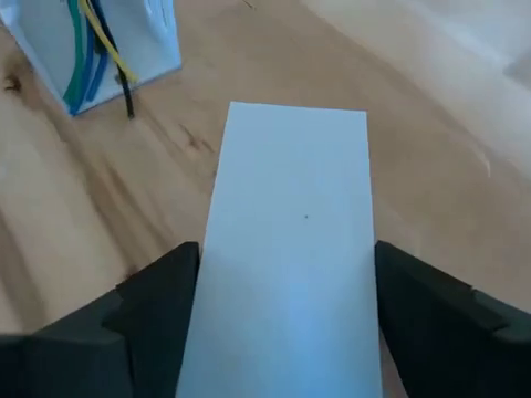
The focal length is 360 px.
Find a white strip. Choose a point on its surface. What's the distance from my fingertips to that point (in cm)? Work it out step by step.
Where the fingertips would meet: at (286, 261), depth ~ 10.9 cm
White strip: at (282, 343), depth ~ 8.3 cm
Ahead = object depth - fingertip depth = 8.3 - 10.9 = -2.6 cm
Right of the fingertips ~ -0.3 cm
Down from the fingertips ~ 1.5 cm
Total distance = sqrt(ahead**2 + right**2 + down**2) = sqrt((-2.6)**2 + (-0.3)**2 + 1.5**2) = 3.0 cm
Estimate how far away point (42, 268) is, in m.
0.098
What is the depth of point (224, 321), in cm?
8.5
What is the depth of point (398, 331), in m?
0.085
